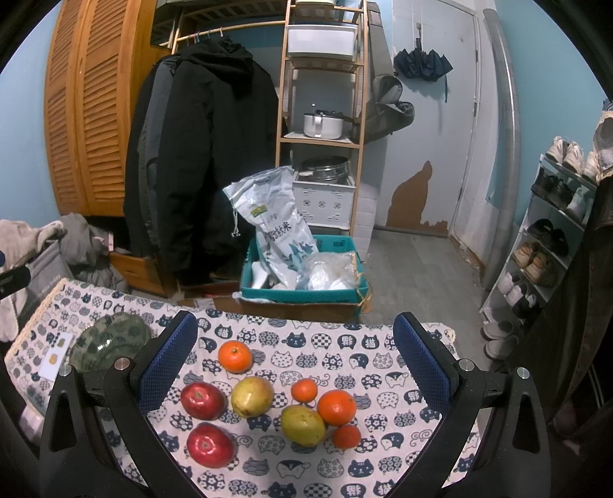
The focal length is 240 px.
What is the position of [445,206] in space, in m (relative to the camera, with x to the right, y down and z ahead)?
(1.153, -0.319, 1.552)

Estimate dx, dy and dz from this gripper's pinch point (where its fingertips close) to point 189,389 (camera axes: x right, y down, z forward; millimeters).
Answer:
(-165, 181, 160)

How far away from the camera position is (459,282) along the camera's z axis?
1.204m

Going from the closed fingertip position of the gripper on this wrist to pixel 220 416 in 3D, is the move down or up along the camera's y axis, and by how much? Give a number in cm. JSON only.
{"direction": "down", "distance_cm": 24.5}

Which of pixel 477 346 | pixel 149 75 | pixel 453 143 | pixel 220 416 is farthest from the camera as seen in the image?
pixel 453 143

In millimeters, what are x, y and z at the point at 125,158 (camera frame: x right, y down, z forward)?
(-614, -322, 642)

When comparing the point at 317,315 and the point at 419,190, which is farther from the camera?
the point at 419,190

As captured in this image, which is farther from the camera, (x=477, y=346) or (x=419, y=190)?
(x=419, y=190)

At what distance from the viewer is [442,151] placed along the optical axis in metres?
1.347

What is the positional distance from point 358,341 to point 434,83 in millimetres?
1650

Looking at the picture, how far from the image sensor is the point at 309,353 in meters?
0.433

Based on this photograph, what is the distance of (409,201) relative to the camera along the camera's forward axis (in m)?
1.577

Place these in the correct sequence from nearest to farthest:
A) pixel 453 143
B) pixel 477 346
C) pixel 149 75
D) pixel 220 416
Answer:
pixel 220 416 < pixel 149 75 < pixel 477 346 < pixel 453 143

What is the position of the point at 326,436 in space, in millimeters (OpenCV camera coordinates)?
(50, 305, 292)

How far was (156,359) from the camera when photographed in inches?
2.72

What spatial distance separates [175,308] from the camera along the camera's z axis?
0.487 meters

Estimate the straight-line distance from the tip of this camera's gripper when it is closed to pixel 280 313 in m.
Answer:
0.543

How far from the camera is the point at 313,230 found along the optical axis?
871mm

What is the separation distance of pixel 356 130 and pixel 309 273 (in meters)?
0.589

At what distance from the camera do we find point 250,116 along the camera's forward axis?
0.712m

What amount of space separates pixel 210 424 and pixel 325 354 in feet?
0.840

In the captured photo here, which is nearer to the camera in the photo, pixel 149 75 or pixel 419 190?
pixel 149 75

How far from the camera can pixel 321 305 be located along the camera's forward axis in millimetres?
635

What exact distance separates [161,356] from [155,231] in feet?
2.434

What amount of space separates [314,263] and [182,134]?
530 millimetres

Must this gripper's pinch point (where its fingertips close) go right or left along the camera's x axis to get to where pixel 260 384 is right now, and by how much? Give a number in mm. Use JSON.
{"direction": "left", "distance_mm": 56}

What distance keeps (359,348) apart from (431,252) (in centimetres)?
135.9
